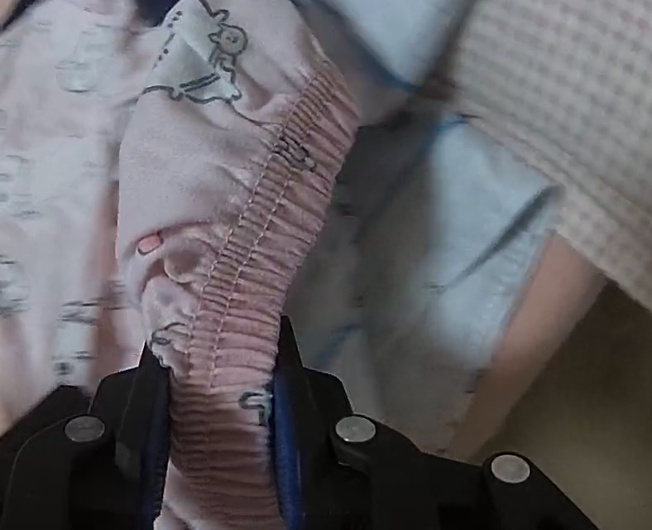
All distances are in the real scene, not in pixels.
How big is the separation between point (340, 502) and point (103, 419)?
42mm

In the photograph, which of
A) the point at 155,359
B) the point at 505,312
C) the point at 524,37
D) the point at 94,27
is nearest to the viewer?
the point at 155,359

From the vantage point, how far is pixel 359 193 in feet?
0.498

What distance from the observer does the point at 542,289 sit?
149mm

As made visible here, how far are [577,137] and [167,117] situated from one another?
4.22 inches

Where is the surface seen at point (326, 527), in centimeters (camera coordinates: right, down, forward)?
(0.2, 4.1, 7.2)

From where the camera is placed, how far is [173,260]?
0.099 metres

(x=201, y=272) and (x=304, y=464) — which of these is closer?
(x=304, y=464)

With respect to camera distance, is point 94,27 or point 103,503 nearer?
point 103,503

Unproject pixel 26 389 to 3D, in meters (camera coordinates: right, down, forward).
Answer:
(-0.114, 0.053, 0.172)

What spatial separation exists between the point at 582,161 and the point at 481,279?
0.146 ft

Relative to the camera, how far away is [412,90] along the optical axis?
14.0cm

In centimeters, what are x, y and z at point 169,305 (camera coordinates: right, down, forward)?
(-3.1, 0.8, 9.8)

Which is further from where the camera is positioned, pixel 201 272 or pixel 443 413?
pixel 443 413

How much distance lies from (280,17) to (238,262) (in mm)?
56

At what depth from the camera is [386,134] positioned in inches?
5.97

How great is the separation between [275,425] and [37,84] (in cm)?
24.1

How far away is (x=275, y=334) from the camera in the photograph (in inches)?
4.08

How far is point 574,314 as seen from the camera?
152 mm

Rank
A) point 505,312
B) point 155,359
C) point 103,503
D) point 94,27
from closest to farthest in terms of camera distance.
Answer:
point 103,503, point 155,359, point 505,312, point 94,27

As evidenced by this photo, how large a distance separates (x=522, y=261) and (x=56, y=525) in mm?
136

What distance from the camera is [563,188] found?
0.465 ft

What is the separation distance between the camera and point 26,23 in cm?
25.1
